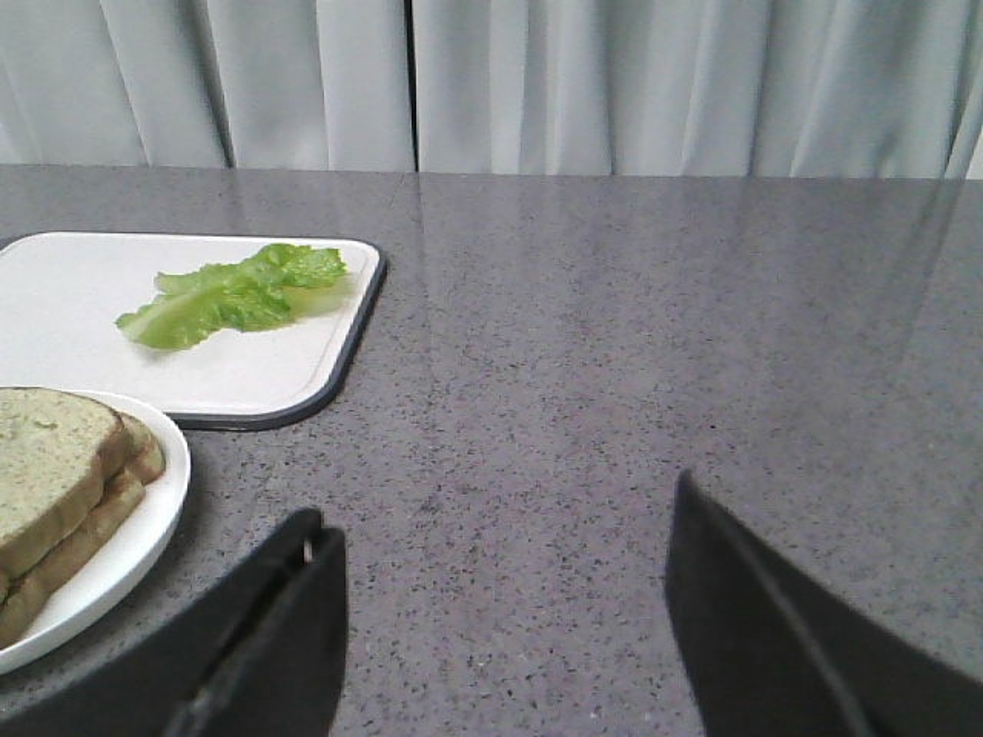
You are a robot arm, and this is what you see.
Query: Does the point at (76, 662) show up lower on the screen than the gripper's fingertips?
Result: yep
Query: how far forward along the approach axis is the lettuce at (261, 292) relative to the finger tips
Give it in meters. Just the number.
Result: 0.394
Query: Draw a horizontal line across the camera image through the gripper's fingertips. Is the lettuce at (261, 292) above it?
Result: yep
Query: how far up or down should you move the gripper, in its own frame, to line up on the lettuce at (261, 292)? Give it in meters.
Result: 0.072 down
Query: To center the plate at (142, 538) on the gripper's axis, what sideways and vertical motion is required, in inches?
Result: 6.3 to the left; 5.0 down
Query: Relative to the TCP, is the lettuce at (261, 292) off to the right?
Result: nope
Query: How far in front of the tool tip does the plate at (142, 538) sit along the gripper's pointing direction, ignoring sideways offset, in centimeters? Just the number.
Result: 19.2
